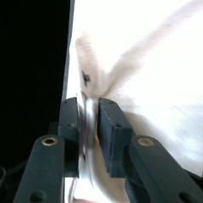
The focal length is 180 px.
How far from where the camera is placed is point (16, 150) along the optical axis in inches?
38.61

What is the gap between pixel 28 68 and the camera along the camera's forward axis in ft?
2.900

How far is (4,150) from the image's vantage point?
96.3cm

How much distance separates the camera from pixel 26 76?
0.899 m

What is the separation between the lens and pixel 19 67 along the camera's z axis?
876 millimetres

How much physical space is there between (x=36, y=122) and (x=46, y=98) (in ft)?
0.494

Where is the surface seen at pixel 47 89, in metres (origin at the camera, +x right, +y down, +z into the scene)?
(-0.283, -0.065, 0.934)

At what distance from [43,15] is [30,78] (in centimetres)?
31.7

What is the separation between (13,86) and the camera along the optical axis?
903 millimetres

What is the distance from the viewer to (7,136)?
0.953m

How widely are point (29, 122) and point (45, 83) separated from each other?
9.56 inches

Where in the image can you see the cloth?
(181, 84)

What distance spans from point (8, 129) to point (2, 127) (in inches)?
1.37

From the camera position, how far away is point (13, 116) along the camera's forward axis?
3.094 feet

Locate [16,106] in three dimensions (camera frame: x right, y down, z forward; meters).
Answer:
(-0.460, 0.025, 0.934)
